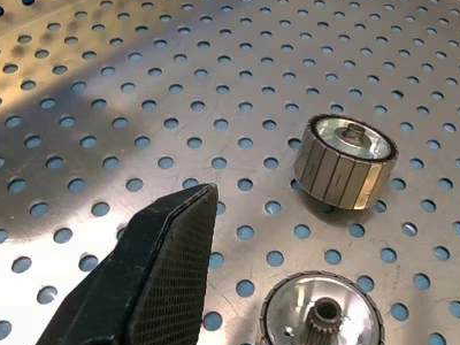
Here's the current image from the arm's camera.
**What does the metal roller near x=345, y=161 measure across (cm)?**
3.5

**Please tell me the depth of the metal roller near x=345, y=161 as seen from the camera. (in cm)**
16.3

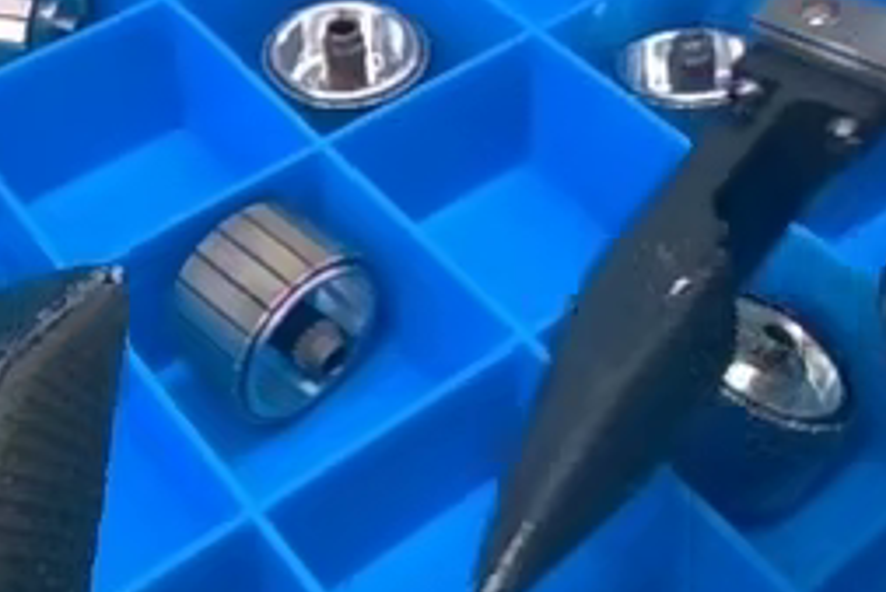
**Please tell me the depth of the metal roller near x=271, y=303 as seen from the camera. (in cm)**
23.3

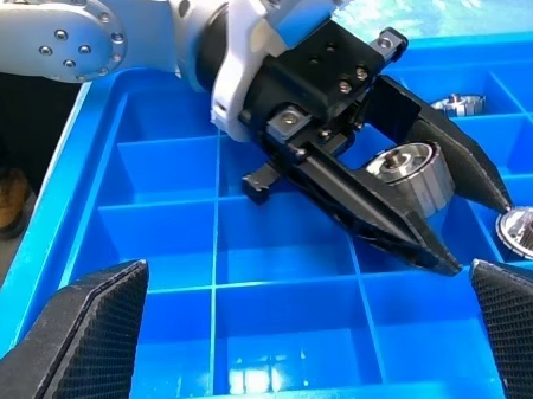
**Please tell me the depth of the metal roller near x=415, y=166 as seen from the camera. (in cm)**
17.4

